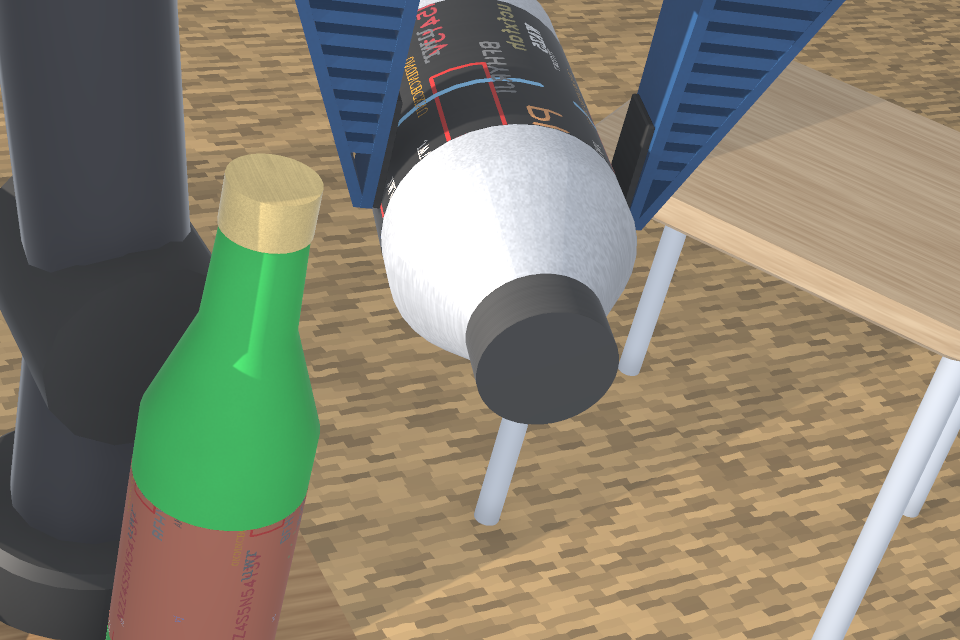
distance from camera to the bottle seen at (227, 429): 0.54m
nearer of the surface at (763, 576) and the surface at (568, 21): The surface at (763, 576)
distance from camera to the surface at (683, 388): 2.16m
shallower of the surface at (747, 118) and the surface at (245, 542): The surface at (245, 542)
